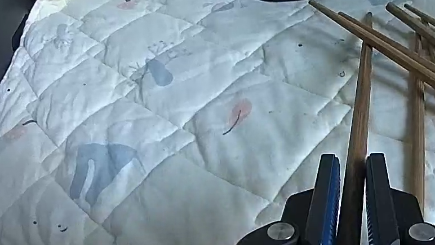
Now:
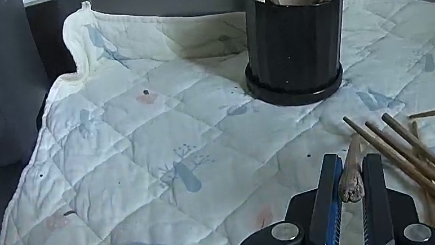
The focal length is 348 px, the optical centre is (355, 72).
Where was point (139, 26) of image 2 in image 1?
out of view
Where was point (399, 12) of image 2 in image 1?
out of view
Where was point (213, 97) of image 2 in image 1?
out of view
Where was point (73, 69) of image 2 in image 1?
out of view
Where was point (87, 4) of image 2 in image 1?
out of view
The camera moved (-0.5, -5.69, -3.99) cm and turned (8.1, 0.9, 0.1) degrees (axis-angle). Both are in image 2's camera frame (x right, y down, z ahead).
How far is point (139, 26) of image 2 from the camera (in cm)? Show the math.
In image 1: out of view, so can't triangulate
Estimated depth ≈ 39.2 cm
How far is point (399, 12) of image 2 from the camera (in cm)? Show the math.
In image 1: out of view, so can't triangulate
Estimated depth ≈ 52.9 cm
